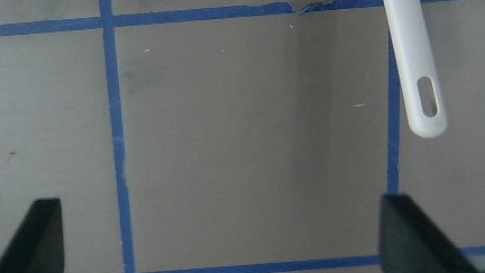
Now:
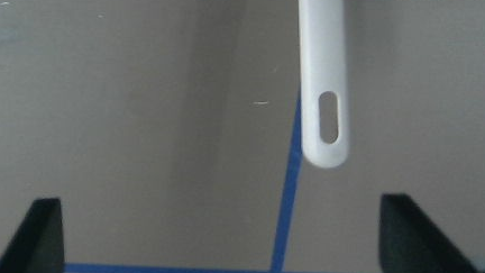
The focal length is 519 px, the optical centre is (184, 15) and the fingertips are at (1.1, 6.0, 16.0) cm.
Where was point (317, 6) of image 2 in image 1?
[402, 12]
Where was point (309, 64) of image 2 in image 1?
[404, 57]
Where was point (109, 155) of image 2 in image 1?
[238, 166]
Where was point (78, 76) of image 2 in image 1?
[208, 102]
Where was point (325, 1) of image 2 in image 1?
[408, 8]
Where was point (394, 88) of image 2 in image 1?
[467, 76]
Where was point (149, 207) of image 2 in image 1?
[275, 207]
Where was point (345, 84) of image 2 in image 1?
[435, 71]
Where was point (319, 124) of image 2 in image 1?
[421, 103]
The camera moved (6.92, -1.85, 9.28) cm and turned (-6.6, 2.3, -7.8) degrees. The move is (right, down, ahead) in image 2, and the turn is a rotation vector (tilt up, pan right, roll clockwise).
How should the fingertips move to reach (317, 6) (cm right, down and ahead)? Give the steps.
Same point in image 1: (402, 12)
Lens distortion: small
Corrected for the turn = (402, 12) rotated by (6.6, -2.3, 7.8) degrees = (381, -19)
Disparity in x = 381 - 317 = 64 px
Pixels from centre = 381 - 184 = 197 px
Depth = (focal length * move right - pixels from centre * move ahead) / disparity = (519 * 6.92 - 197 * 9.28) / 64 = (3591.48 - 1828.16) / 64 = 1763.32 / 64 = 27.6 cm
Right of the camera = (x - centre x) * depth / focal length = (317 - 184) * 27.6 / 519 = 7.1 cm
Down from the camera = (y - centre y) * depth / focal length = (6 - 15) * 27.6 / 519 = -0.5 cm
Offset = (right, down, depth) - fingertips = (7.1, -0.5, 27.6) - (1.1, 6.0, 16.0) = (6.0, -6.5, 11.6) cm
Between the fingers? no
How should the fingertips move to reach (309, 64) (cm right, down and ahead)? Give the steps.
Same point in image 1: (404, 57)
Lens distortion: small
Corrected for the turn = (404, 57) rotated by (6.6, -2.3, 7.8) degrees = (375, 25)
Disparity in x = 375 - 309 = 66 px
Pixels from centre = 375 - 184 = 191 px
Depth = (focal length * move right - pixels from centre * move ahead) / disparity = (519 * 6.92 - 191 * 9.28) / 66 = (3591.48 - 1772.48) / 66 = 1819 / 66 = 27.6 cm
Right of the camera = (x - centre x) * depth / focal length = (309 - 184) * 27.6 / 519 = 6.6 cm
Down from the camera = (y - centre y) * depth / focal length = (64 - 15) * 27.6 / 519 = 2.6 cm
Offset = (right, down, depth) - fingertips = (6.6, 2.6, 27.6) - (1.1, 6.0, 16.0) = (5.5, -3.4, 11.6) cm
Between the fingers? no
